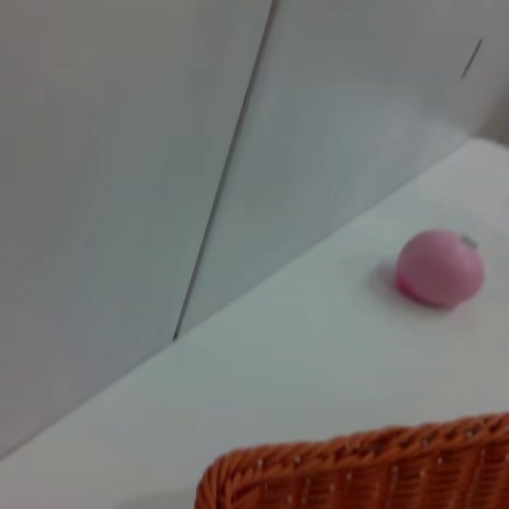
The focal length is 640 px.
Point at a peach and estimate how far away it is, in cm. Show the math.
Location: (438, 268)
Opposite edges: (430, 305), (451, 231)
Span in pixels = √((451 - 430)² + (305 - 231)²) = 77 px
Actual span ≈ 7.1 cm
Depth = focal length · actual span / span in pixels = 640 · 7.1 / 77 = 59.0 cm
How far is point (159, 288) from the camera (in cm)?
39.7
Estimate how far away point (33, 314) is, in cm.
30.4
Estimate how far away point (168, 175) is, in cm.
32.8
